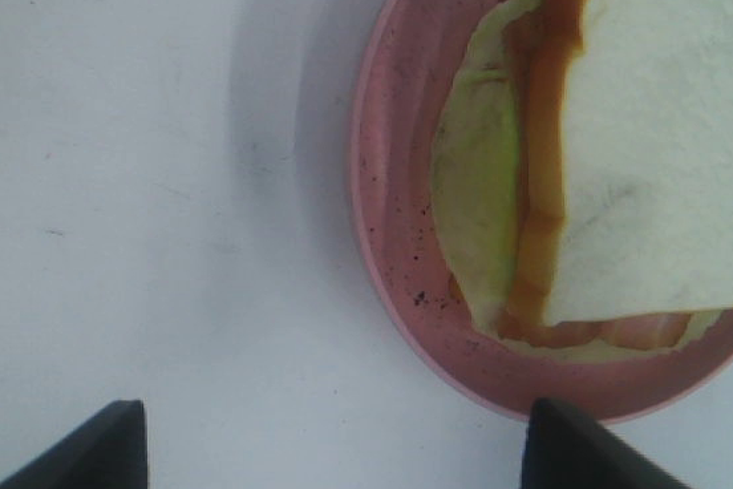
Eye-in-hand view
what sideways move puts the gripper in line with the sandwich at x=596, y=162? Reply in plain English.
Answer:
The left-right offset of the sandwich at x=596, y=162 with respect to the end effector is 90 mm right.
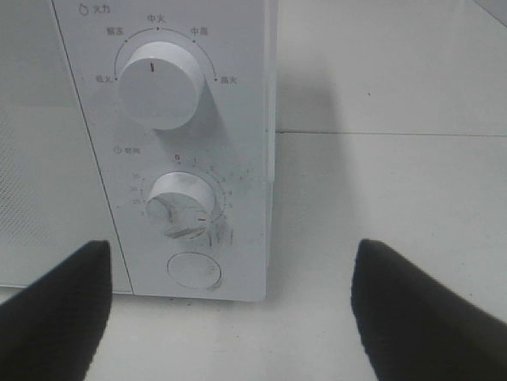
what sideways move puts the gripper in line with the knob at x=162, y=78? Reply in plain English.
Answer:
The left-right offset of the knob at x=162, y=78 with respect to the end effector is 29 mm left.
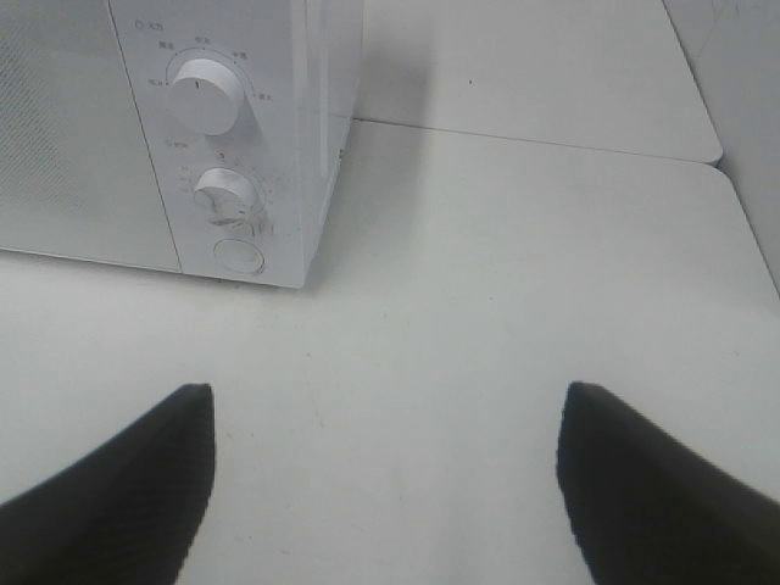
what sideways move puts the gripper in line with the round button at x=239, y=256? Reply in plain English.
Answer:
The left-right offset of the round button at x=239, y=256 with respect to the end effector is 101 mm left.
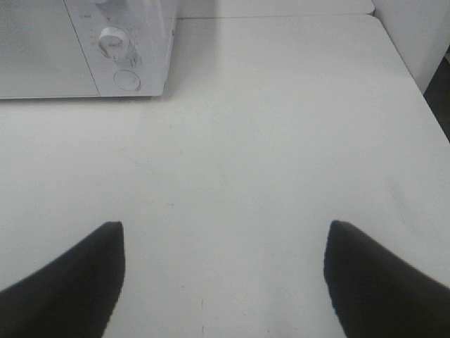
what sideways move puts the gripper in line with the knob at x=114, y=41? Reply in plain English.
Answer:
The left-right offset of the knob at x=114, y=41 with respect to the end effector is 127 mm left.
